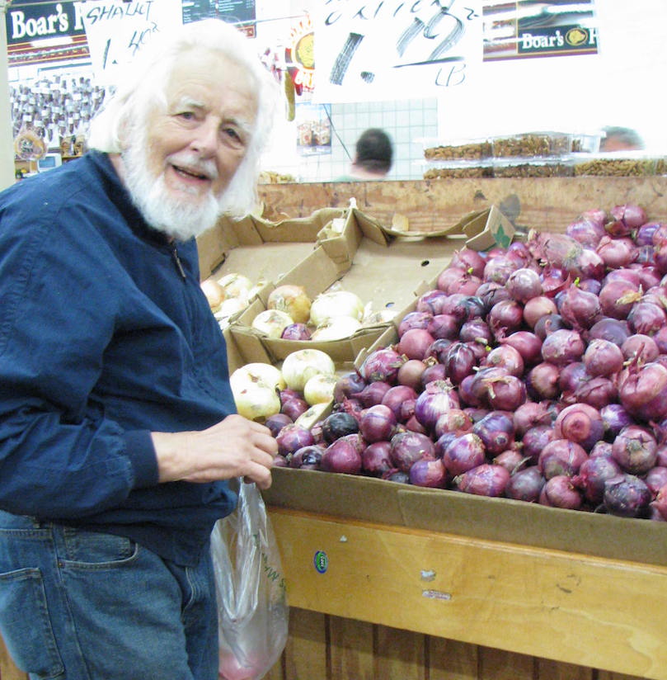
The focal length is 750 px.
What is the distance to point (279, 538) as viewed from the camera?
1.70 m

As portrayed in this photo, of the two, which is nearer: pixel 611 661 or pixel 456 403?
pixel 611 661

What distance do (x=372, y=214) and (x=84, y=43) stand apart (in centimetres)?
330

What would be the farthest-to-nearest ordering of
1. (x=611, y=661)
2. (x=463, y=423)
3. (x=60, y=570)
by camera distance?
1. (x=463, y=423)
2. (x=611, y=661)
3. (x=60, y=570)

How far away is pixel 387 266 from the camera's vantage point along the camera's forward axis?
9.22 ft

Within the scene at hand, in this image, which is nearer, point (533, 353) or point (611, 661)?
point (611, 661)

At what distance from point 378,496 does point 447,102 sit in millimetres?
3619

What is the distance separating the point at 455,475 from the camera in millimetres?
1557

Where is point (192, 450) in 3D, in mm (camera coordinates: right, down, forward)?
(-215, 169, 1140)

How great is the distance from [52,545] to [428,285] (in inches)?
59.3

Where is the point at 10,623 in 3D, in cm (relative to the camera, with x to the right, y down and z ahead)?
(-51, 44, 117)

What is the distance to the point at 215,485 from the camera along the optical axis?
1.30 metres

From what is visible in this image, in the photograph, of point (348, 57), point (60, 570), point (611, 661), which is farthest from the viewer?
point (348, 57)

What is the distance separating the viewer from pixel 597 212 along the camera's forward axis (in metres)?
2.40

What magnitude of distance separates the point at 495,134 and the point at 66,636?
2.47 metres

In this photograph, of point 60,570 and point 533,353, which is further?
point 533,353

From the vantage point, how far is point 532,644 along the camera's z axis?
143cm

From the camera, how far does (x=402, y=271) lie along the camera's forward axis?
276 cm

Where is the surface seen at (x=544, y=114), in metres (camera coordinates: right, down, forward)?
(1.04, -1.11, 3.66)

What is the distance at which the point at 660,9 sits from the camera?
264 cm

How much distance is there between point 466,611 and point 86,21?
3.50m

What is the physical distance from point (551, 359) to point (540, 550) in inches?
19.0

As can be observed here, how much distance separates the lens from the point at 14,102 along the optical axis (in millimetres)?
5648
